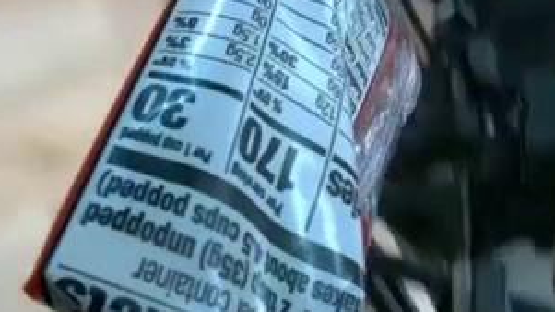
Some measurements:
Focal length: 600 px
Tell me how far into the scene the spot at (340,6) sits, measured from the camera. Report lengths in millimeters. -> Around 107 mm.
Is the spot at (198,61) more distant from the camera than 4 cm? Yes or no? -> Yes.
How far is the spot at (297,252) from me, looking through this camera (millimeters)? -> Somewhere near 77 mm.
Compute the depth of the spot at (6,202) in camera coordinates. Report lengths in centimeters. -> Maybe 34.3 cm.
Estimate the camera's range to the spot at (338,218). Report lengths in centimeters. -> 8.4 cm from the camera.
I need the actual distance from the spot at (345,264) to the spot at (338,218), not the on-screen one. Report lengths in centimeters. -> Roughly 0.7 cm in a straight line.
